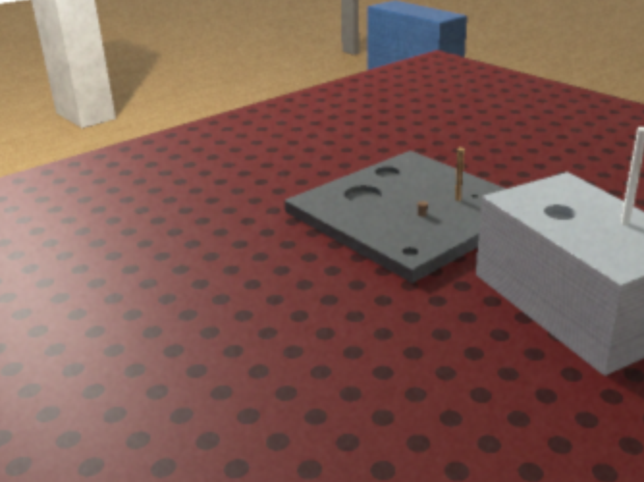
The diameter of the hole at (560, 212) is 2 cm.
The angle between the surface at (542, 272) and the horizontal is 90°.
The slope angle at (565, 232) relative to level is 0°.
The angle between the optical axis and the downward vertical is 60°.
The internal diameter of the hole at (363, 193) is 3 cm.
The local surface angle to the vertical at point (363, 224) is 90°.
